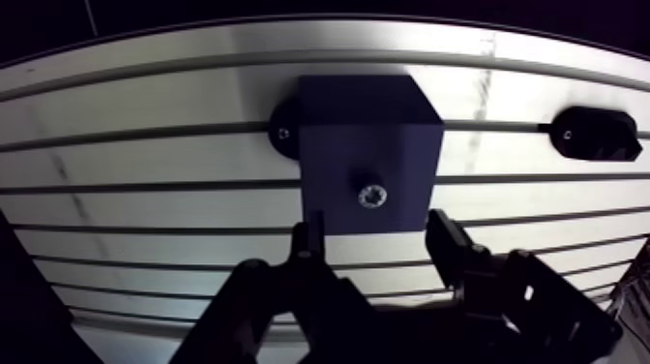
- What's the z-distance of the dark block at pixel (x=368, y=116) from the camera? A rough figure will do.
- Its depth is about 19 centimeters.
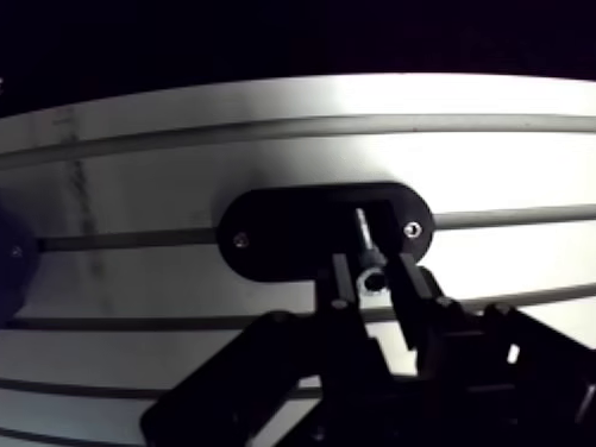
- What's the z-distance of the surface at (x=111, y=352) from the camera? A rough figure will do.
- Its depth is about 25 centimeters.
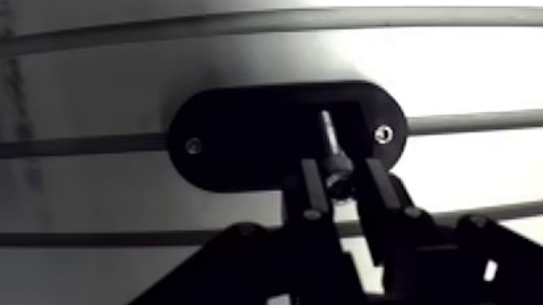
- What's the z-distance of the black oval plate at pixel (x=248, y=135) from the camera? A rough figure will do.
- Its depth is about 21 centimeters.
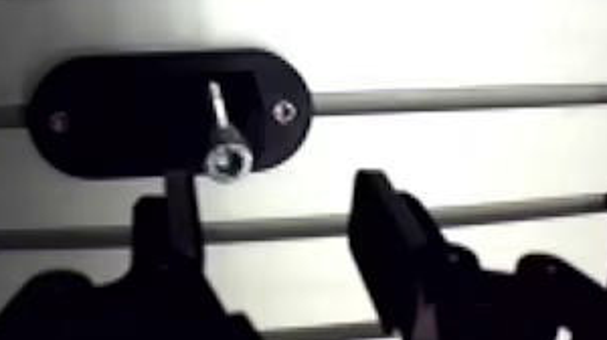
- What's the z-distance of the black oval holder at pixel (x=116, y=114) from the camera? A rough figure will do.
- Its depth is about 27 centimeters.
